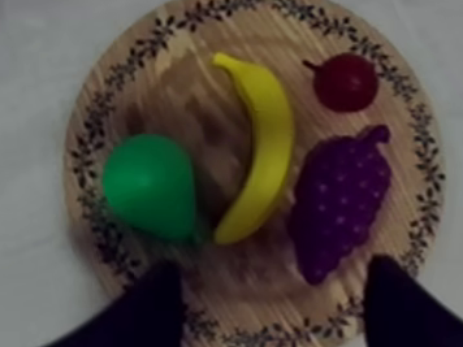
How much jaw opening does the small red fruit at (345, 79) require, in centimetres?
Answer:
5.0 centimetres
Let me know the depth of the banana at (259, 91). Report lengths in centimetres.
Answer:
37.5 centimetres
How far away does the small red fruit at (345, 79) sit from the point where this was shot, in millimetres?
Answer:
379 millimetres
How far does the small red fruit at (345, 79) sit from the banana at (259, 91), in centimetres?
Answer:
6.6 centimetres
